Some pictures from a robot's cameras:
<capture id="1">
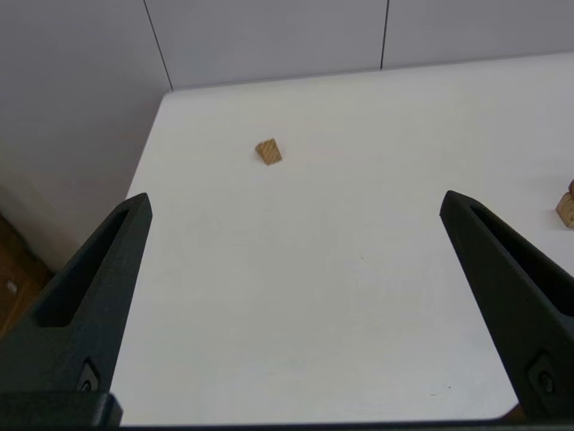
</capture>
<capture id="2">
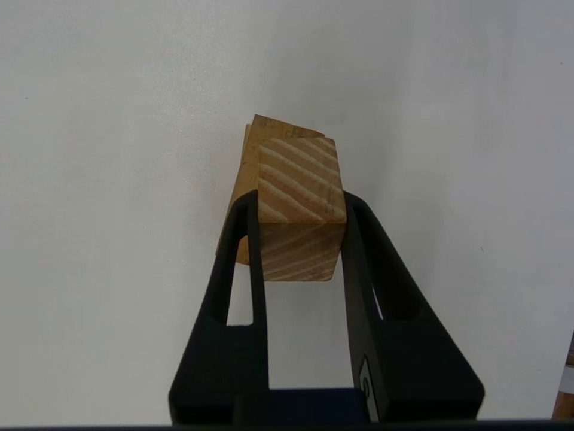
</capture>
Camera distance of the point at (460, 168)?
20.3 centimetres
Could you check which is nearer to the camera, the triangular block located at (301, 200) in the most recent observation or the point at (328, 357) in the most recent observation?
The triangular block located at (301, 200) in the most recent observation
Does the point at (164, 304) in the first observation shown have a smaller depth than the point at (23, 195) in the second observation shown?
No
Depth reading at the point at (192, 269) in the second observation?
19.8 centimetres
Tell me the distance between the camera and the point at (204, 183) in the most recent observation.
19.2 centimetres
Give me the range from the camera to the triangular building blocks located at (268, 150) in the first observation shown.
56.3 centimetres
